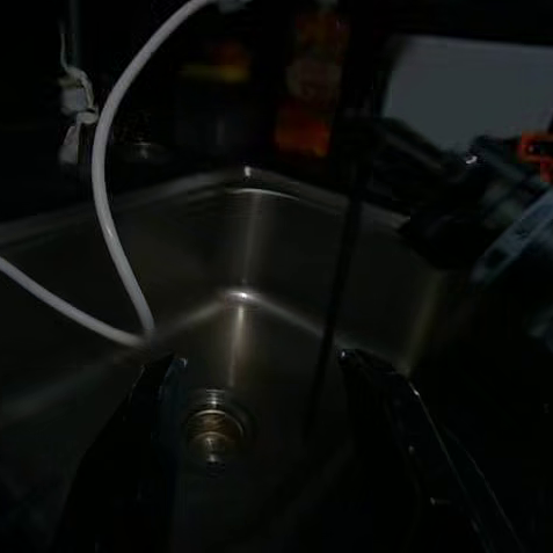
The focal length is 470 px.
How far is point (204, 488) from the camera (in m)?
0.473
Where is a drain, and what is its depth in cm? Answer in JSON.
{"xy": [216, 424], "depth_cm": 54.3}
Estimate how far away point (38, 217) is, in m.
0.478
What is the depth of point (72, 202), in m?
0.509
